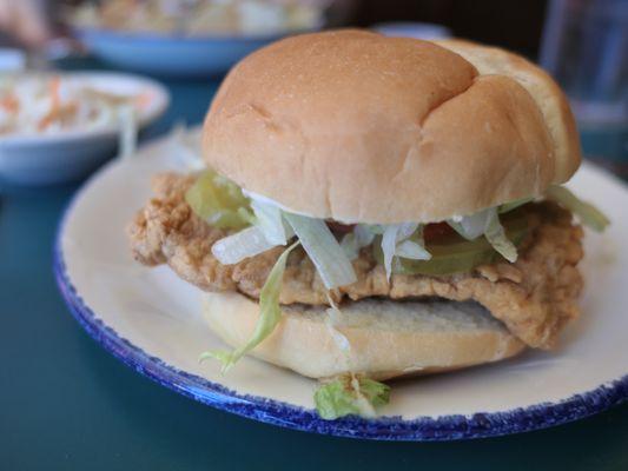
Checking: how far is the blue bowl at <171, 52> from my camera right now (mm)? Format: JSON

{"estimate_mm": 672}

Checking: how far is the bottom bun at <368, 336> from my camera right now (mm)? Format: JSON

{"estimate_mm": 309}

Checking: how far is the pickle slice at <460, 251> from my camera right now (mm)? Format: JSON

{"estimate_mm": 316}

